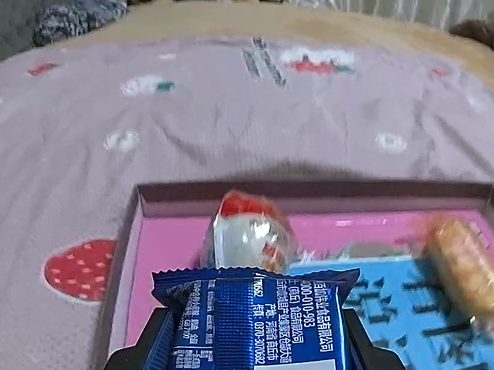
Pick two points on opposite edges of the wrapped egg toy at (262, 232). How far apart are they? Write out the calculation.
Physical span ≈ 4.7 cm
Edges: (210, 227), (293, 235)
Apparent span = √((293 - 210)² + (235 - 227)²) = 83 px
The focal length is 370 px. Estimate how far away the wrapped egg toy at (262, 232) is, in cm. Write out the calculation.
Depth = focal length · physical span / apparent span = 370 · 4.7 / 83 = 21.0 cm
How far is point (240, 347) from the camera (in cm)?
9.7
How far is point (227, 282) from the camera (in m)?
0.111
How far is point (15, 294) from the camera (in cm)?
20.0
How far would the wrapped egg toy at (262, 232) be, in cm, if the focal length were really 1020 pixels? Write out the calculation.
Depth = focal length · physical span / apparent span = 1020 · 4.7 / 83 = 57.8 cm
